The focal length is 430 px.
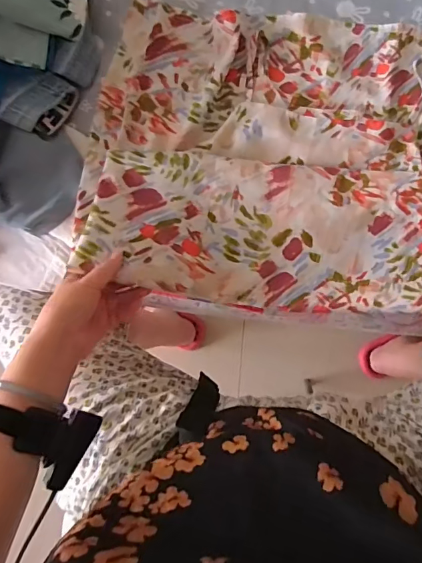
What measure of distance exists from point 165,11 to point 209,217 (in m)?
0.289

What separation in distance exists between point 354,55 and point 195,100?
22.2cm

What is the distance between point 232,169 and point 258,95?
0.114 metres

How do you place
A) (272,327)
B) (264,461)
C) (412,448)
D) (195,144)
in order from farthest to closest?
1. (272,327)
2. (195,144)
3. (412,448)
4. (264,461)

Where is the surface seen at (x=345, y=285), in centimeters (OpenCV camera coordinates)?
(16.7, 0.4, 52.6)

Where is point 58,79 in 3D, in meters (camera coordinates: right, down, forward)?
(-0.192, -0.257, 0.546)

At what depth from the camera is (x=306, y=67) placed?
1.787 feet

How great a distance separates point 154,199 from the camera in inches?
21.06

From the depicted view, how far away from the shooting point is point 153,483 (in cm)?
31.5

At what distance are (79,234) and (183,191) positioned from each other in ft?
0.433

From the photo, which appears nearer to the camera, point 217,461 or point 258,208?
point 217,461

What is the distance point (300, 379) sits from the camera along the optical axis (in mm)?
1006

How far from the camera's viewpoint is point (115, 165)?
0.531 meters

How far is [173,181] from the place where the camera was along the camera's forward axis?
533 mm

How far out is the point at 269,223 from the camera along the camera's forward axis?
53.9cm

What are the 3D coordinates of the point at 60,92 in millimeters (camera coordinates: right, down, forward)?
(-189, -240, 547)

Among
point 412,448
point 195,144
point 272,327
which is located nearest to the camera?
point 412,448

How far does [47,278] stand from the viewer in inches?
23.16

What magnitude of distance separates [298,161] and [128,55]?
0.888ft

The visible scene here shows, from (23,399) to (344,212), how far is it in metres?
0.396

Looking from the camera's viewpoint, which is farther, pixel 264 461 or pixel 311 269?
pixel 311 269

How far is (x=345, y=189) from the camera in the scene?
528 millimetres

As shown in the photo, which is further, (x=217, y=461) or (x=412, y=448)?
(x=412, y=448)
